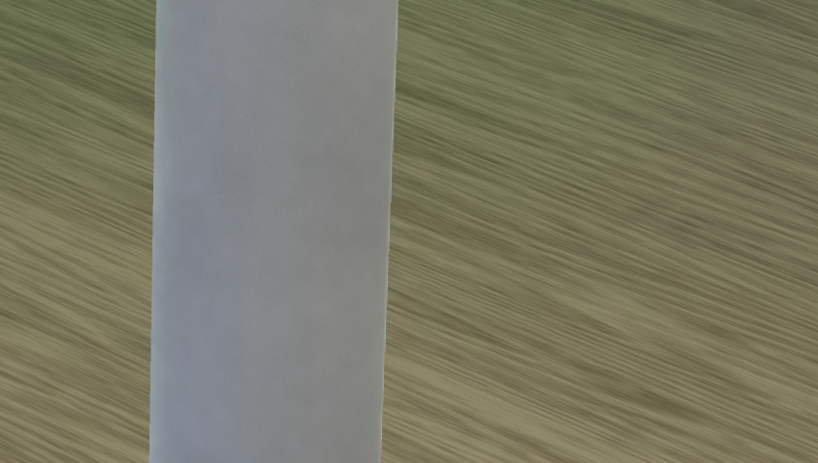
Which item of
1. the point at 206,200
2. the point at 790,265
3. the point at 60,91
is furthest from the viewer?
the point at 60,91

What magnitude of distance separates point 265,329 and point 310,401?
0.030m

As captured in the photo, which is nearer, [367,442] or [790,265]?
[367,442]

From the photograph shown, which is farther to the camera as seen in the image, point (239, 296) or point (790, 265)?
point (790, 265)

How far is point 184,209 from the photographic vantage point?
1.153 metres

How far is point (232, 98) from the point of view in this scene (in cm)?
113.1

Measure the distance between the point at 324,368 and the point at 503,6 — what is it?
2.975 m

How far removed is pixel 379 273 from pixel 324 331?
30 mm

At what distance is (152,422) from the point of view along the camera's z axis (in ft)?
3.927

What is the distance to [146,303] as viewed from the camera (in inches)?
136.24

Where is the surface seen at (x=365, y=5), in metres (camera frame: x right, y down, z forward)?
(-0.014, -0.073, 1.130)

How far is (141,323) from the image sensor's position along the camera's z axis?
134.79 inches

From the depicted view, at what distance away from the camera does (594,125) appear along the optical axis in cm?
383.4

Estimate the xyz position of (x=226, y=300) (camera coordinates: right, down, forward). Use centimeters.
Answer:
(-6.0, 2.3, 115.3)

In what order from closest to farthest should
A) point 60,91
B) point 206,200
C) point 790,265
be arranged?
1. point 206,200
2. point 790,265
3. point 60,91

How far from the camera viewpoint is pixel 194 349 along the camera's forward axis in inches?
45.86

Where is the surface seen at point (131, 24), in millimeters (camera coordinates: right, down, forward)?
(-319, -238, 4059)

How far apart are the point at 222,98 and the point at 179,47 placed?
2.3 cm

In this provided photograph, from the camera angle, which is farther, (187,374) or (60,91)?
(60,91)

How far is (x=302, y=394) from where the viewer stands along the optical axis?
1163 millimetres

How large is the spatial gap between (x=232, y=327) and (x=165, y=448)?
0.057 m

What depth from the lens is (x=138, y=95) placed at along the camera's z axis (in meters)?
3.887

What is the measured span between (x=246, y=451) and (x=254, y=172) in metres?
0.098
